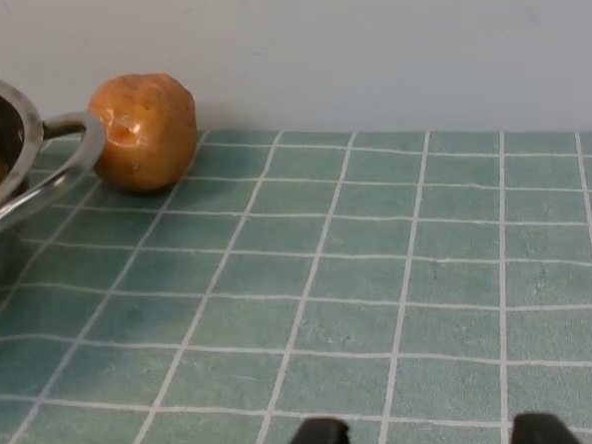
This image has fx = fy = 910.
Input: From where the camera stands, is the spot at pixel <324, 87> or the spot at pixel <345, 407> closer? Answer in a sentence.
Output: The spot at pixel <345, 407> sits closer.
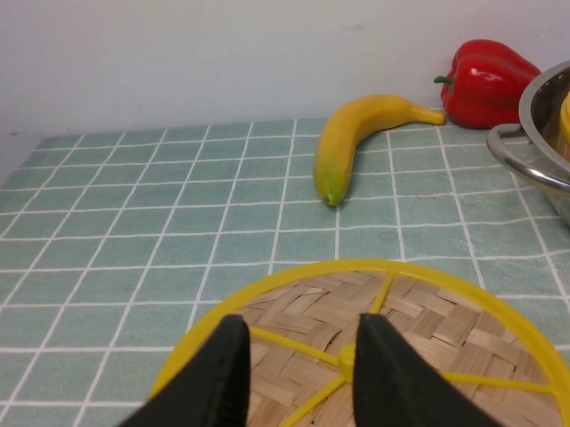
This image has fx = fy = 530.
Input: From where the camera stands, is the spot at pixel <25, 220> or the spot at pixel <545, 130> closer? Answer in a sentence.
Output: The spot at pixel <545, 130> sits closer.
